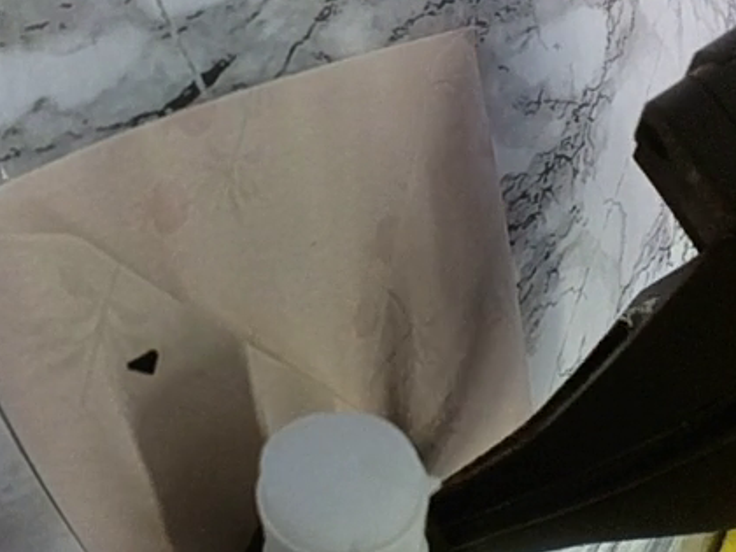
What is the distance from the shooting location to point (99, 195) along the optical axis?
0.233 ft

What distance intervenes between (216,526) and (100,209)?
5.4 cm

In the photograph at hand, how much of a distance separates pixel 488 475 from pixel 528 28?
112mm

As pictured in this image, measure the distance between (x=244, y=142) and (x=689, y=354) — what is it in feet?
0.242

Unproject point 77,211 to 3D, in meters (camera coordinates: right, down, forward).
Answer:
(-0.037, -0.008, 0.069)

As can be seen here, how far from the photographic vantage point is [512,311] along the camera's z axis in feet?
0.485

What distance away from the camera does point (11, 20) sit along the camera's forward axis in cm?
5.9

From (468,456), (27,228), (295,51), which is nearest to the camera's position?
(27,228)

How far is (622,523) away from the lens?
0.085m

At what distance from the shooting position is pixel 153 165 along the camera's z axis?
76 millimetres

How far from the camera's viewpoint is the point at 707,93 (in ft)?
0.260

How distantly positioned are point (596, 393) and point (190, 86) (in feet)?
0.249

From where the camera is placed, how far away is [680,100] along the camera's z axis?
0.081 metres

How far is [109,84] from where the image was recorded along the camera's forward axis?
2.76 inches

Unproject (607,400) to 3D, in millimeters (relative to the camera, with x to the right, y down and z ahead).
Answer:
(37, 19, 85)

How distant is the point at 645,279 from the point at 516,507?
0.168 metres

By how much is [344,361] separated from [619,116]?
5.86 inches

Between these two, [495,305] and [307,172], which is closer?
[307,172]

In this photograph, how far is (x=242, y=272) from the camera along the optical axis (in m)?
0.089

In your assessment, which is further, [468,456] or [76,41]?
[468,456]

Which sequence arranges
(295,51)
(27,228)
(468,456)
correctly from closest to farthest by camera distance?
(27,228) < (295,51) < (468,456)

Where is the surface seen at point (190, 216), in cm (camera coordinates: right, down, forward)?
(-2.5, -0.8, 8.1)
